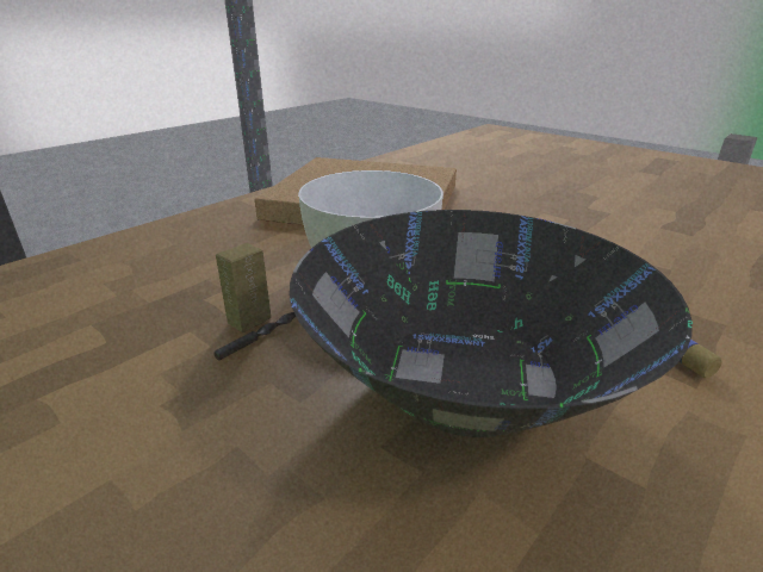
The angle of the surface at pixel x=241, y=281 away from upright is 0 degrees.
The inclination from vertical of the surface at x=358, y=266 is 36 degrees.
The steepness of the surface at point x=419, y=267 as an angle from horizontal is 52 degrees.
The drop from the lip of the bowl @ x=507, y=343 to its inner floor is 2 in.
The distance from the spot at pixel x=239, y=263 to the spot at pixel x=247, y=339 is 2 in.
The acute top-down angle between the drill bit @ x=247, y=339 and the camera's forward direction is 41 degrees.
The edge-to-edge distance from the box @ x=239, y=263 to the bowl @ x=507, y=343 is 2 in.
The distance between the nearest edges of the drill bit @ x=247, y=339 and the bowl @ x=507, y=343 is 2 in.
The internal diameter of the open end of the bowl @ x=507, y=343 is 7 in.
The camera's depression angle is 29 degrees.
